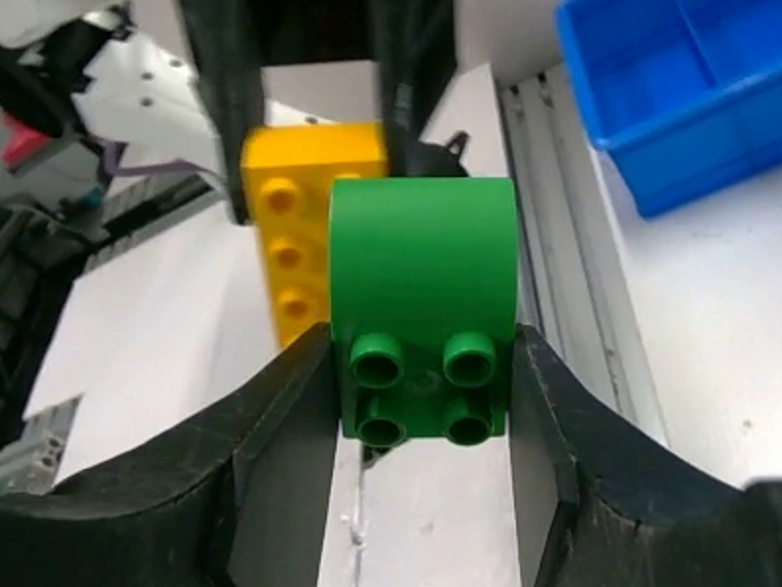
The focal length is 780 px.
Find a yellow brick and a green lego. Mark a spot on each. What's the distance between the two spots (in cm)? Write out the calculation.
Yellow brick: pixel (290, 164), depth: about 17.4 cm
Green lego: pixel (422, 249), depth: about 12.8 cm
Offset across the image: about 3.7 cm
Depth offset = 17.4 - 12.8 = 4.6 cm
Distance = sqrt(offset across the image^2 + depth offset^2) = sqrt(3.7^2 + 4.6^2) = 5.9 cm
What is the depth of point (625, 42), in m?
0.656
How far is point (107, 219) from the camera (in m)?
1.060
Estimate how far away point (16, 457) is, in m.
0.746
